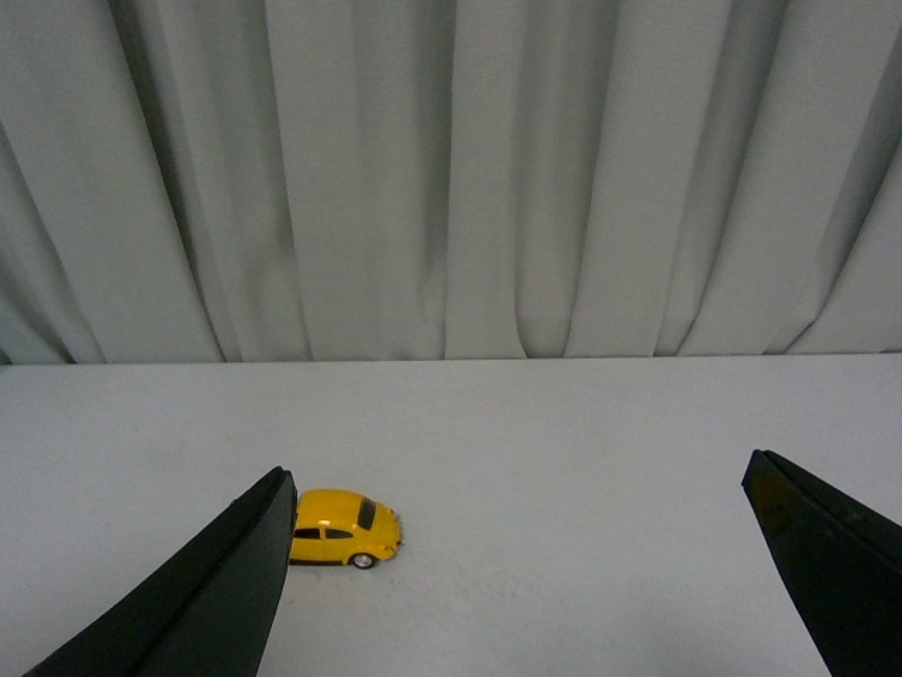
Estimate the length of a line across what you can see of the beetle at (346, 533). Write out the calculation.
True span ≈ 4.9 cm
Edges: (344, 564), (349, 491)
Span in pixels = √((349 − 344)² + (564 − 491)²) = 73 px
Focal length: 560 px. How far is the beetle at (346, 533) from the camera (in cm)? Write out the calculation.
Distance from the camera = focal length × true span ÷ span in pixels = 560 × 4.9 ÷ 73 = 37.6 cm
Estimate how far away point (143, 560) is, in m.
0.400
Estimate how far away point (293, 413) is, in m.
0.538
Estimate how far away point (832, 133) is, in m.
0.442
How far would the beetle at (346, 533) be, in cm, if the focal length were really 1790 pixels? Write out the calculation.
Distance from the camera = focal length × true span ÷ span in pixels = 1790 × 4.9 ÷ 73 = 120.2 cm
